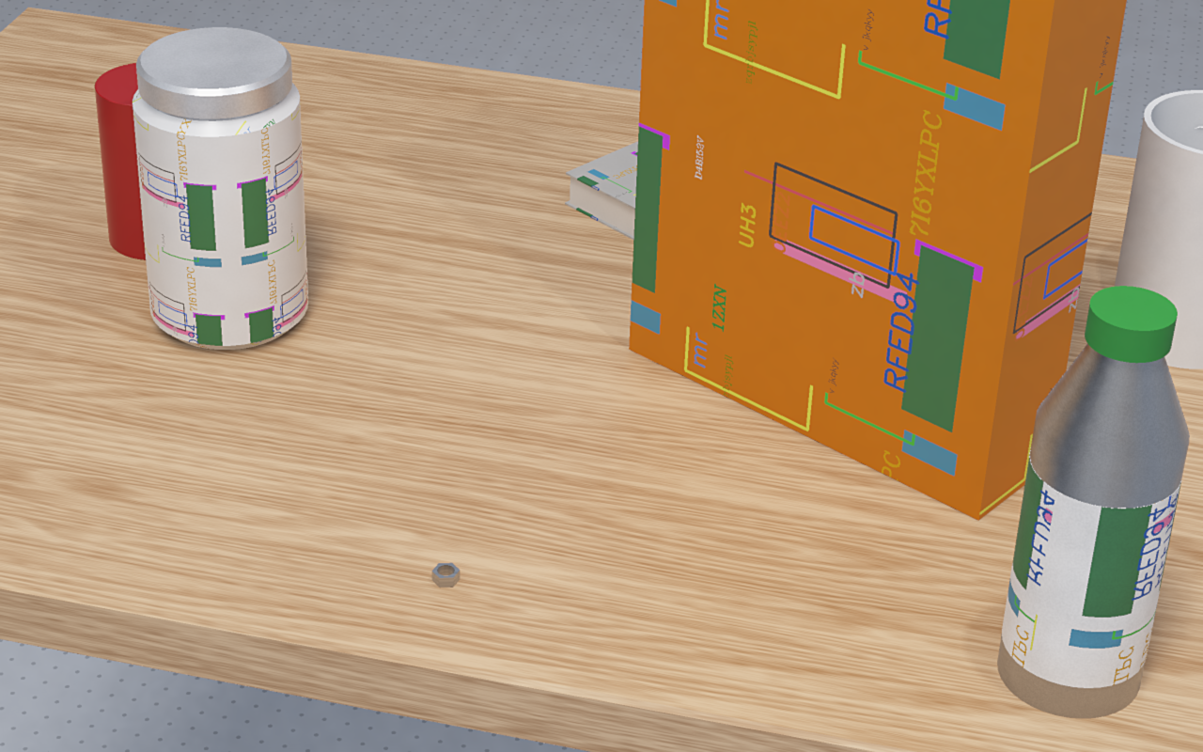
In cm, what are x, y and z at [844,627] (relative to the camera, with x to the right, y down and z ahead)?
(9.5, 9.8, 92.3)

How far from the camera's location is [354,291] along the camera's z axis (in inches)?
44.29

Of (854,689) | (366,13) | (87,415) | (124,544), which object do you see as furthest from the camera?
(366,13)

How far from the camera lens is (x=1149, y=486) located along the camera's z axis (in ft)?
2.710

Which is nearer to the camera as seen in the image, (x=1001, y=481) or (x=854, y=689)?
(x=854, y=689)

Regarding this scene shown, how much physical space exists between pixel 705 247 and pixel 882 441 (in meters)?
0.115

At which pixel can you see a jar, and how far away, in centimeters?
(221, 187), 102.6 centimeters

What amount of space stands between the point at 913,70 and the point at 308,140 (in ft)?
1.440

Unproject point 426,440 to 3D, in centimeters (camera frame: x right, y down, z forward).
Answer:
(-7.6, 2.8, 102.2)

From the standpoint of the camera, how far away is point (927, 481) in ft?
3.264

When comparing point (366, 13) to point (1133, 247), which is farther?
point (366, 13)

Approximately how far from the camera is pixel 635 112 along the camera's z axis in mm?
1295

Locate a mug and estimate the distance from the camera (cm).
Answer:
(1169, 218), 105.7 cm

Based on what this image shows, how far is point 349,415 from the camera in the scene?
1036mm

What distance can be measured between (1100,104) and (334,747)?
56.80 inches

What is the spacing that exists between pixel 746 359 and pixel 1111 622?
0.239 metres

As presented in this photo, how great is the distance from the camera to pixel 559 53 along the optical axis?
11.510ft

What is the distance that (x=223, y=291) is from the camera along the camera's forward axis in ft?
3.460

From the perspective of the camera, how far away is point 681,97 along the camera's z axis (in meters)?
1.002
